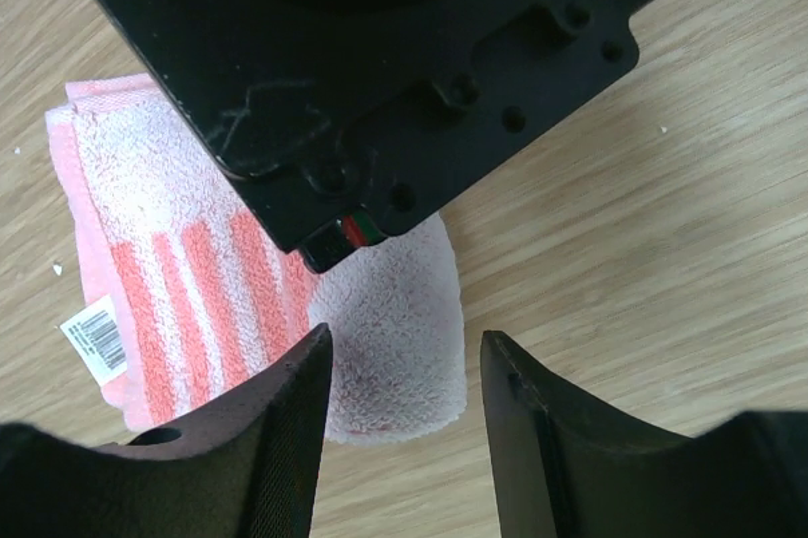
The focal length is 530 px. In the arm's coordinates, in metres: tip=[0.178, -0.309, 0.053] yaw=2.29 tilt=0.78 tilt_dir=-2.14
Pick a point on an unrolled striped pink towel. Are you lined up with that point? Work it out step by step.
Unrolled striped pink towel: pixel (212, 304)
Spot straight below the gripper: (423, 332)
Gap right in the image: about -0.085 m
Gap up in the image: about 0.003 m
Image right, in the arm's axes = (cos(yaw), sin(yaw)) = (cos(2.29), sin(2.29)) = (-0.659, 0.752)
Image up, in the arm's axes = (-sin(yaw), cos(yaw)) = (-0.752, -0.659)
Move = gap right * image right + gap up * image up = -0.085 * (-0.659, 0.752) + 0.003 * (-0.752, -0.659) = (0.054, -0.066) m
Goal = tip + move = (0.178, -0.309) + (0.054, -0.066) = (0.232, -0.375) m
Distance to move = sqrt(0.054^2 + (-0.066)^2) = 0.085 m
Lined up (within 0.02 m)? 0.085 >= 0.02, so no
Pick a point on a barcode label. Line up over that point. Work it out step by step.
Barcode label: pixel (92, 333)
Spot straight below the gripper: (423, 332)
Gap right in the image: about -0.147 m
Gap up in the image: about -0.013 m
Image right, in the arm's axes = (cos(yaw), sin(yaw)) = (cos(2.29), sin(2.29)) = (-0.659, 0.752)
Image up, in the arm's axes = (-sin(yaw), cos(yaw)) = (-0.752, -0.659)
Move = gap right * image right + gap up * image up = -0.147 * (-0.659, 0.752) + (-0.013) * (-0.752, -0.659) = (0.107, -0.102) m
Goal = tip + move = (0.178, -0.309) + (0.107, -0.102) = (0.285, -0.411) m
Distance to move = sqrt(0.107^2 + (-0.102)^2) = 0.148 m
Already lined up (within 0.02 m)? 0.148 >= 0.02, so no
